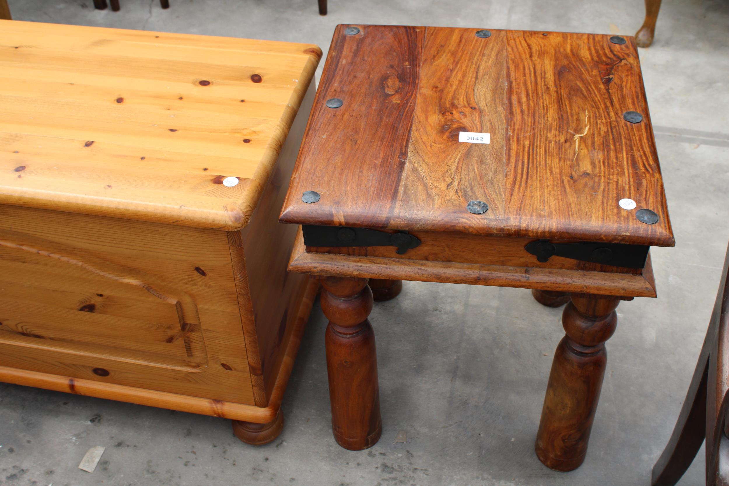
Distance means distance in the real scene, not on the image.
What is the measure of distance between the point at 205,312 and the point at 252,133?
334mm

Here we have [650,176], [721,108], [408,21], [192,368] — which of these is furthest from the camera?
[408,21]

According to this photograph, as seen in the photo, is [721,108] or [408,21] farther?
[408,21]

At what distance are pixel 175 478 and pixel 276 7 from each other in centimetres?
221

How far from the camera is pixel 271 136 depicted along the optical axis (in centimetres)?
120

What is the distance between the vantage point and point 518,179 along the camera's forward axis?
1.04m

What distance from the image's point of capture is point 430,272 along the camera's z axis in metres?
1.04

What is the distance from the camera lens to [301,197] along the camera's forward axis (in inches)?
40.3

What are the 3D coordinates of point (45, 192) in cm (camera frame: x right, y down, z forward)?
(-52, -8, 109)

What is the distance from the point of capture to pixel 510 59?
1334 mm

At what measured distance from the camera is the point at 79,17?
9.62 feet

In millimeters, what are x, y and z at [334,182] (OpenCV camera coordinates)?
(-46, -94, 1049)

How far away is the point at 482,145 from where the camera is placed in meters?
1.12

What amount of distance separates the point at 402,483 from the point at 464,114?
29.7 inches

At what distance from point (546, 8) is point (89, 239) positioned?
2.44 metres

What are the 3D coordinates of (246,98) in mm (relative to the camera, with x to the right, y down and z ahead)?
(-226, -277, 1291)

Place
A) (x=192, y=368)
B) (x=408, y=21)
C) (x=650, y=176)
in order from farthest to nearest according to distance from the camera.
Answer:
(x=408, y=21) > (x=192, y=368) > (x=650, y=176)

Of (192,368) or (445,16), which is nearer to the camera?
(192,368)

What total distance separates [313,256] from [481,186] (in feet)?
0.94

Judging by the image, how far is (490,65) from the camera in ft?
4.33

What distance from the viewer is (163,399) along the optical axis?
140 cm

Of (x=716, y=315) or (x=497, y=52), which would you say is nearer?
(x=716, y=315)

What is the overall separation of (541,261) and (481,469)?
585 millimetres
